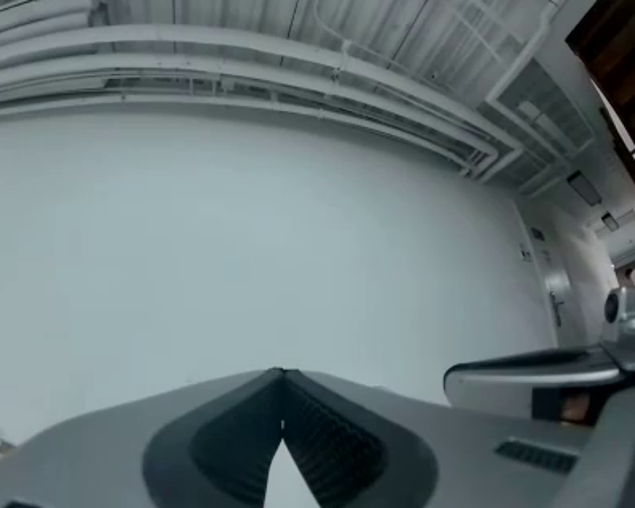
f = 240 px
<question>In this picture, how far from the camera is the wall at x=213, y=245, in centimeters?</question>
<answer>The wall at x=213, y=245 sits about 95.7 cm away.</answer>
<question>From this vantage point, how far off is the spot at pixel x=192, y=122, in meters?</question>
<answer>Maybe 1.171 m.</answer>
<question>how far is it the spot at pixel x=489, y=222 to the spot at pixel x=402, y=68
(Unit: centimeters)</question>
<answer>139.4 cm</answer>
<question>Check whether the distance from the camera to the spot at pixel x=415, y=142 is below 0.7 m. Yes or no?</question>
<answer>no</answer>
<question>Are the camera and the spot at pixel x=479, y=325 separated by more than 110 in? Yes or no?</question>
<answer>no</answer>
